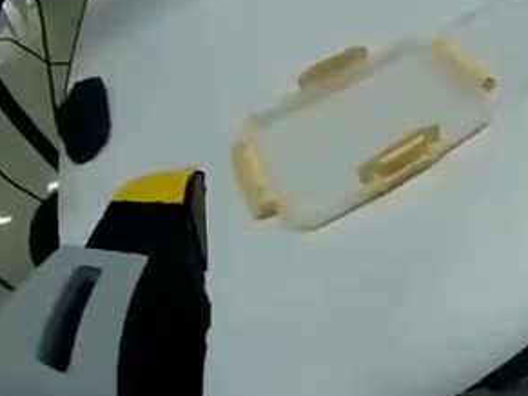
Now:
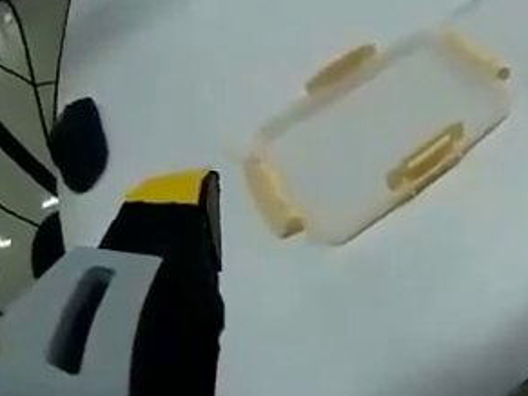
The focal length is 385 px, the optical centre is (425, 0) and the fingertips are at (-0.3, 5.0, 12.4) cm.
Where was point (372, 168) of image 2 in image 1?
[347, 161]
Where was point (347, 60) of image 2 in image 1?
[338, 60]
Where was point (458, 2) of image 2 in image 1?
[455, 14]
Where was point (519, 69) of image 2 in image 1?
[505, 81]
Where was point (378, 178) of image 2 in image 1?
[351, 171]
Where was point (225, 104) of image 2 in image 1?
[223, 93]
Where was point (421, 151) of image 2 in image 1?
[394, 149]
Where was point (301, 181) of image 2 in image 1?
[282, 169]
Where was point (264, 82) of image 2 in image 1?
[261, 74]
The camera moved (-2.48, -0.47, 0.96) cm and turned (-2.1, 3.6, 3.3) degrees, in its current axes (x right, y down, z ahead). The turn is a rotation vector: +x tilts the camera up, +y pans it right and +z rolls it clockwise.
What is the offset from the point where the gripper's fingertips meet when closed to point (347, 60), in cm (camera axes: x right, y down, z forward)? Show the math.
Same point in image 1: (338, 60)
Lens distortion: small
With the camera's turn undone = (338, 60) rotated by (2.1, -3.6, -3.3) degrees = (316, 52)
Disparity in x = 316 − 347 = -31 px
Pixels from centre = 316 − 425 = -109 px
Depth = (focal length × move right − pixels from centre × move ahead) / disparity = (385 × (-2.48) − (-109) × 0.96) / (-31) = (-954.8 − (-104.64)) / (-31) = -850.16 / (-31) = 27.4 cm
Right of the camera ≈ -5.7 cm
Down from the camera ≈ 4.4 cm
Offset = (right, down, depth) − fingertips = (-5.7, 4.4, 27.4) − (-0.3, 5.0, 12.4) = (-5.4, -0.6, 15.0) cm
Is that point where the fingertips would close? no
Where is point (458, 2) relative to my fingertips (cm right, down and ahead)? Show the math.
Same point in image 1: (455, 14)
Lens distortion: small
With the camera's turn undone = (455, 14) rotated by (2.1, -3.6, -3.3) degrees = (431, -1)
Disparity in x = 431 − 458 = -27 px
Pixels from centre = 431 − 425 = 6 px
Depth = (focal length × move right − pixels from centre × move ahead) / disparity = (385 × (-2.48) − 6 × 0.96) / (-27) = (-954.8 − 5.76) / (-27) = -960.56 / (-27) = 35.6 cm
Right of the camera = (x − centre x) × depth / focal length = (458 − 425) × 35.6 / 385 = 3.1 cm
Down from the camera = (y − centre y) × depth / focal length = (2 − 0) × 35.6 / 385 = 0.2 cm
Offset = (right, down, depth) − fingertips = (3.1, 0.2, 35.6) − (-0.3, 5.0, 12.4) = (3.4, -4.8, 23.2) cm
Is that point where the fingertips would close? no
